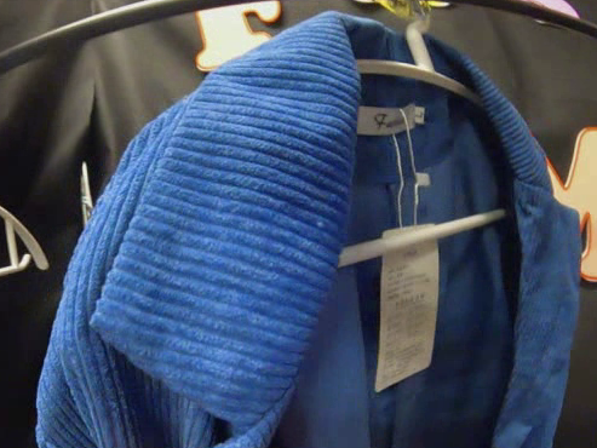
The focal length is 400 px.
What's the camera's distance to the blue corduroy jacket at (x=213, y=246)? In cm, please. The depth is 8.9 centimeters.
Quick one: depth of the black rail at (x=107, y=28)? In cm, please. 18.9 centimeters.
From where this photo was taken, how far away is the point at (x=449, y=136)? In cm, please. That's 20.7 centimeters.
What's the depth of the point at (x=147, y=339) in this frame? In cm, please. Depth: 8.1 centimeters.
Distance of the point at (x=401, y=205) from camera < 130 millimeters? Nope
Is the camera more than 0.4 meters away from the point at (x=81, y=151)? Yep
